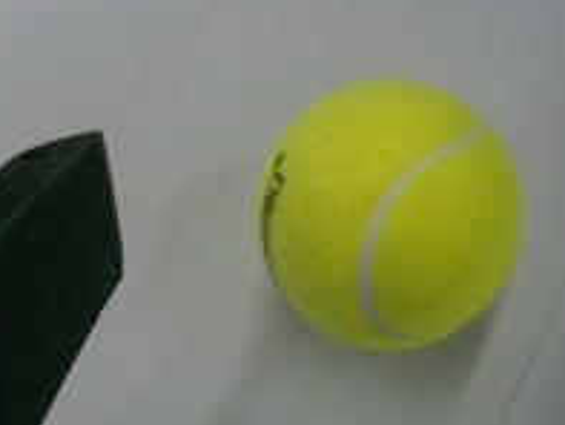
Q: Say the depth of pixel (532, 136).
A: 8 inches or so.
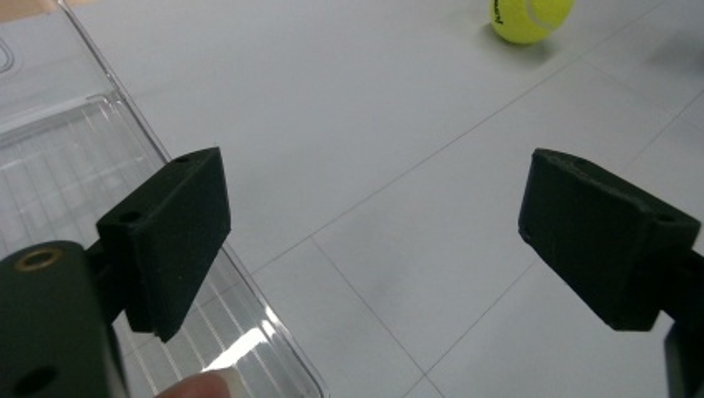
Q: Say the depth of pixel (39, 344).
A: 2 inches or so.
